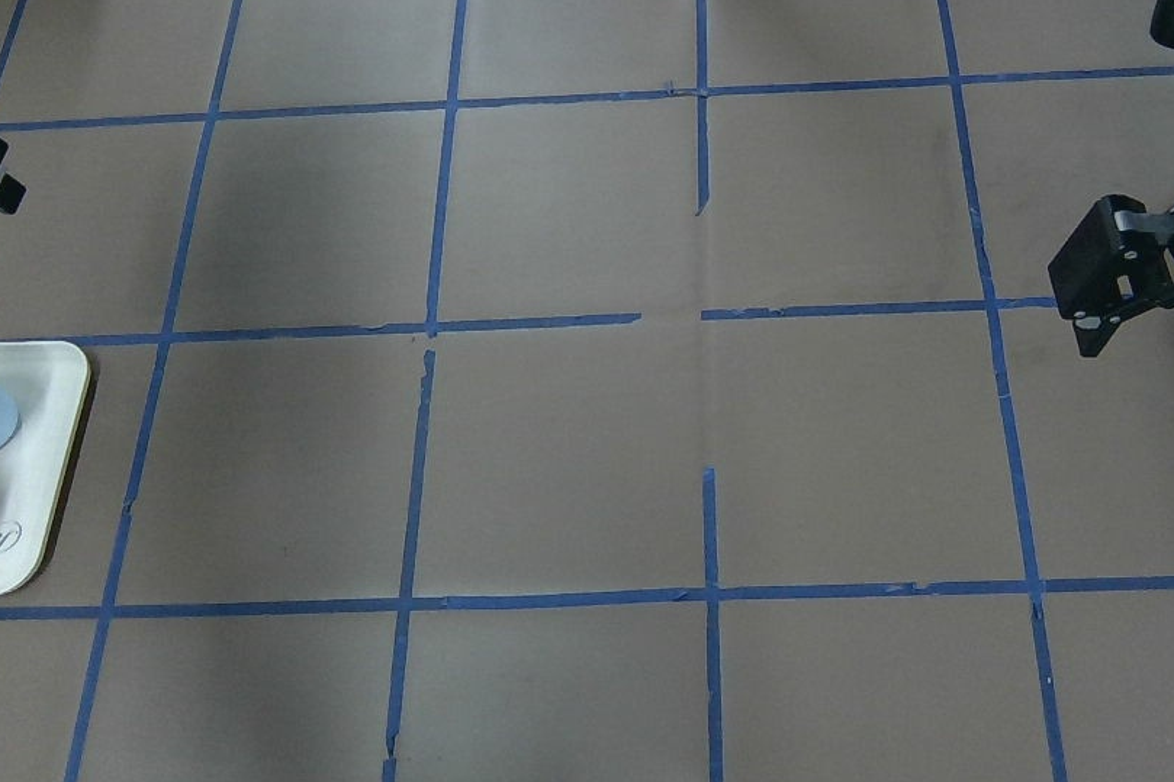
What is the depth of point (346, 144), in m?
0.98
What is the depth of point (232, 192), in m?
0.96
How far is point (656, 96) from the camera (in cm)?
98.6
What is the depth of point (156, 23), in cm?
105.9
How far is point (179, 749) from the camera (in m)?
0.77
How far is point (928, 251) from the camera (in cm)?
89.9
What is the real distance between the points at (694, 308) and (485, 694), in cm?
35.7
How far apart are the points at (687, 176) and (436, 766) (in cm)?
53.8
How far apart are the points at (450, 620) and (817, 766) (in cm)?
29.7
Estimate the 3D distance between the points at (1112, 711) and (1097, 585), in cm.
9.0
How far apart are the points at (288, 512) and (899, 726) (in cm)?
50.9
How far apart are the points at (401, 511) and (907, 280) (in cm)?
47.2
